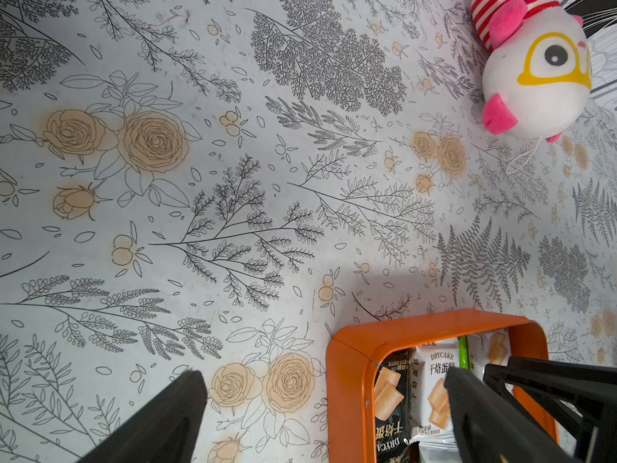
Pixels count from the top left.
(1) Which is further into the scene, pixel (408, 172) or pixel (119, 53)?
Solution: Pixel (408, 172).
(2) Is pixel (121, 335) or pixel (351, 328) the nearer one?
Solution: Pixel (121, 335).
(3) i need the depth for pixel (84, 333)
(Unit: meters)
Solution: 0.153 m.
(4) Work out how far pixel (84, 333) is from pixel (408, 172). (Unit: meters)
Solution: 0.270 m.
